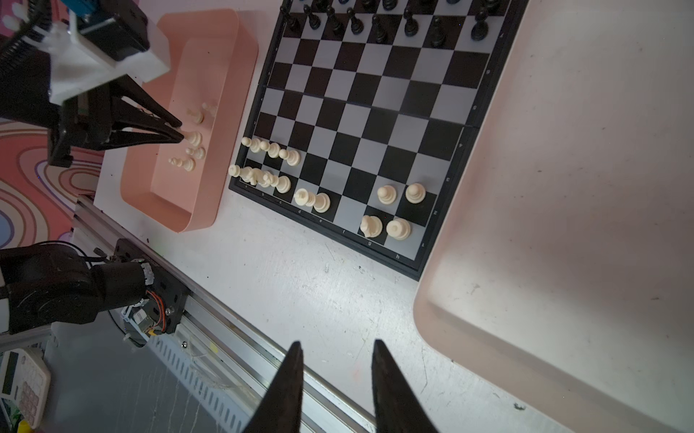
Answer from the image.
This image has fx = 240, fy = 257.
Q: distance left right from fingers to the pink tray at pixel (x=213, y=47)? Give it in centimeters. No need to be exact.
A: Left: 18 cm.
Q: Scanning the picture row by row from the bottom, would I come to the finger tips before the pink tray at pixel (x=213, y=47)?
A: Yes.
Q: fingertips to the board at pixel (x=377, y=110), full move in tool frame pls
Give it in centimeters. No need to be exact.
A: Right: 4 cm, then up: 7 cm, then forward: 18 cm.
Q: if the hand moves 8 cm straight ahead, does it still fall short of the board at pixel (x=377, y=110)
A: Yes.
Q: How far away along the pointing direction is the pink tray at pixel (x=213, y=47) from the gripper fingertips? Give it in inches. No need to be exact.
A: 15 in.
